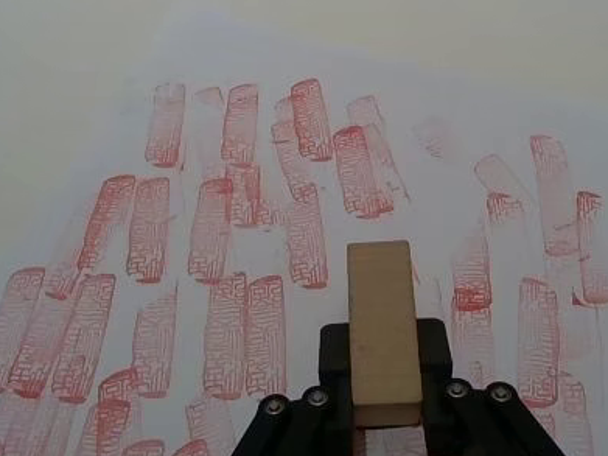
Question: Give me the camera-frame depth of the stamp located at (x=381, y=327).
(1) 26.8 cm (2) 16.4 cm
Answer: (2) 16.4 cm

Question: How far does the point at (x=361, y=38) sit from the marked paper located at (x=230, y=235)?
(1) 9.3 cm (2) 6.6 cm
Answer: (1) 9.3 cm

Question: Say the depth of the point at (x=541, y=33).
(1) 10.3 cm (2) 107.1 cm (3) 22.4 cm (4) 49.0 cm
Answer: (3) 22.4 cm

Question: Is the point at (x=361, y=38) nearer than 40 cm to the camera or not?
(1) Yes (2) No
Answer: (1) Yes

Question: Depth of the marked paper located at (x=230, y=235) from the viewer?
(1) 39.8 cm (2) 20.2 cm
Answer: (2) 20.2 cm

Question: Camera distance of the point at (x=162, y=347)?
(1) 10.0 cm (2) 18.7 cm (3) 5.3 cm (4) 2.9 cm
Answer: (2) 18.7 cm

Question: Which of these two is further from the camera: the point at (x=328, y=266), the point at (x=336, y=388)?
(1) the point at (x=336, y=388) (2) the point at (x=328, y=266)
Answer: (2) the point at (x=328, y=266)

